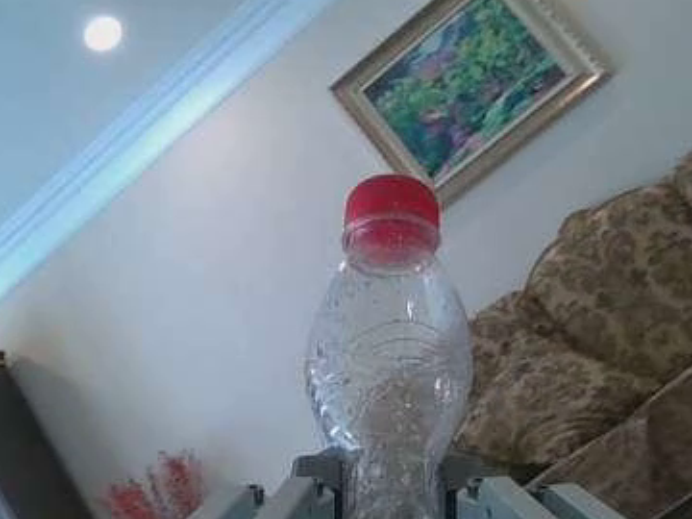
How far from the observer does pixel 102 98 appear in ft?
9.80

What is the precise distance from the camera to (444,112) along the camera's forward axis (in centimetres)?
276.0

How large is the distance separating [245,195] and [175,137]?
406mm

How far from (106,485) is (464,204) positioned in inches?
70.25

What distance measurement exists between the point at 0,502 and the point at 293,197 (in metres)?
1.53

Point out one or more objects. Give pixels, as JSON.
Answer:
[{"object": "bottle", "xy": [391, 354]}]

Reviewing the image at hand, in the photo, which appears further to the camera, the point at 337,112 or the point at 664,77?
the point at 337,112

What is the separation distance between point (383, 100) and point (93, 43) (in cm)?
106.3

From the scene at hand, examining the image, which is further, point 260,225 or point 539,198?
point 260,225

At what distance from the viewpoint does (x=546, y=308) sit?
7.560ft

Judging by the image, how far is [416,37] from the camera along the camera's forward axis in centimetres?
282.7

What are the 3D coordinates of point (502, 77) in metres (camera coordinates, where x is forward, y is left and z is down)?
(2.716, -0.559, -0.645)

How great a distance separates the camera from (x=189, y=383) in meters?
2.92

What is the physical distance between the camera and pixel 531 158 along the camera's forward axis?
2653 mm

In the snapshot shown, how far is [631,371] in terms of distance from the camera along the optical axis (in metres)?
2.12

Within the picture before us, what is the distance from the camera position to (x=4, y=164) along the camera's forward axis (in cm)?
294.4

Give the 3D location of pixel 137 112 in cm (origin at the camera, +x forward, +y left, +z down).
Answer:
(312.3, 85.5, -60.1)

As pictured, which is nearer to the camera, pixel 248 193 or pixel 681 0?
pixel 681 0
